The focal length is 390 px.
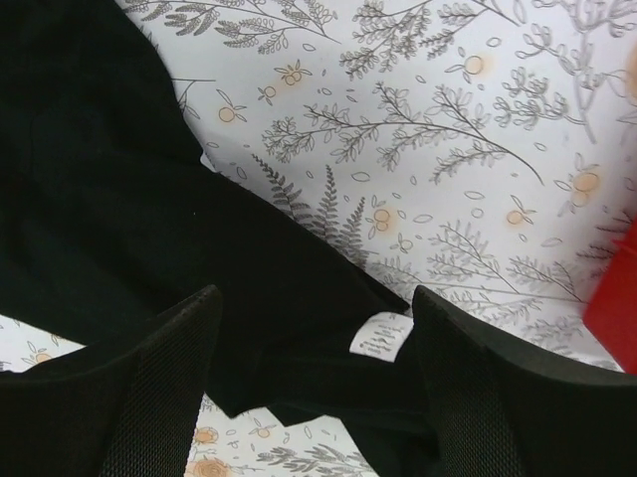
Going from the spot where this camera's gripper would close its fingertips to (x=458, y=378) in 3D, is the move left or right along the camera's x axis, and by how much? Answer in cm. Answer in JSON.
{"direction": "right", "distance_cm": 3.7}

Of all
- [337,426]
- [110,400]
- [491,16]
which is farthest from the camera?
[337,426]

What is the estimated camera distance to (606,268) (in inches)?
9.29

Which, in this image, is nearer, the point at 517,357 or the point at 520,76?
the point at 517,357

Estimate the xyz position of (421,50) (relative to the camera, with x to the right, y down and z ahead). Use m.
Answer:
(0.053, -0.100, 0.201)

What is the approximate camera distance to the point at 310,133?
0.219 meters

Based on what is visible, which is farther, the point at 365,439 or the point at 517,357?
the point at 365,439

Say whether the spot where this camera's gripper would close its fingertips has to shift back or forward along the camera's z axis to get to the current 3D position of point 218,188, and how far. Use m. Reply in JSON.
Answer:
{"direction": "forward", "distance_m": 0.058}

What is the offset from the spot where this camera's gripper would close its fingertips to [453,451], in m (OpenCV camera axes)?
(0.038, 0.037, -0.045)

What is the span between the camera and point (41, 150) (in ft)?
0.724

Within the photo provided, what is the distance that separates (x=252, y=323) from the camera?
8.67 inches

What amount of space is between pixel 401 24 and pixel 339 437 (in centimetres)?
28.3

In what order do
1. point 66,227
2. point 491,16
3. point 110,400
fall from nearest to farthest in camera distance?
1. point 110,400
2. point 491,16
3. point 66,227

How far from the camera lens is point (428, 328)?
0.127 metres

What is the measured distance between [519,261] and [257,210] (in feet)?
0.532

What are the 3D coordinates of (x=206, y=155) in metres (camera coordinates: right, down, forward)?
(-0.065, -0.051, 0.226)

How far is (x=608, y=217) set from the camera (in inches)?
8.94

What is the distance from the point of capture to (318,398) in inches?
9.01

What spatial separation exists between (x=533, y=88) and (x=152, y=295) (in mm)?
240

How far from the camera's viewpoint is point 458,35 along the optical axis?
0.197 m

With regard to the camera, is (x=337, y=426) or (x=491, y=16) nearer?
(x=491, y=16)

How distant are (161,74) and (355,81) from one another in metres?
0.104

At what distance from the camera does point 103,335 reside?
9.42 inches

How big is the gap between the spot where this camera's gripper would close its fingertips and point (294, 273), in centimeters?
6.9

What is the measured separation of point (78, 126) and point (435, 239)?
21.6 cm

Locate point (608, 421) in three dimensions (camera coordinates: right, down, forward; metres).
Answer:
(0.038, 0.024, 0.051)

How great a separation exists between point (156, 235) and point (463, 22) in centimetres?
19.7
